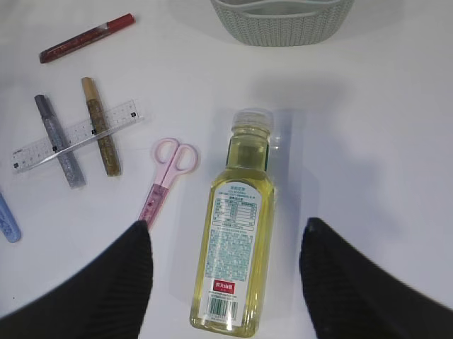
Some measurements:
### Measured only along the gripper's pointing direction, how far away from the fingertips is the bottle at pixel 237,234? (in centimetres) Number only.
14.6

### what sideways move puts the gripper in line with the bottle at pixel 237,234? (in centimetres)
1.3 right

